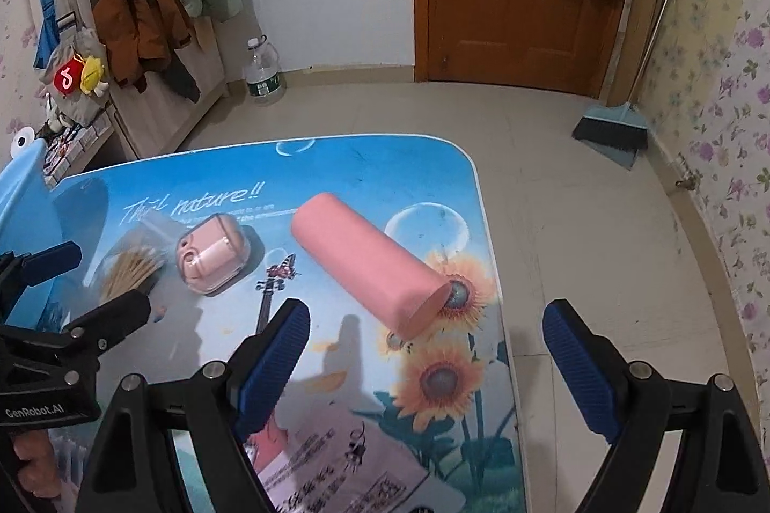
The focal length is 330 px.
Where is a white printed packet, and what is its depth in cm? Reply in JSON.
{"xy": [350, 470], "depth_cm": 10.1}
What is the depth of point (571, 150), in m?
1.129
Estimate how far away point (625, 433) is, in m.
0.046
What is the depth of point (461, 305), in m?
0.165
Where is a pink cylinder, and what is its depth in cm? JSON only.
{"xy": [366, 261], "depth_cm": 15.2}
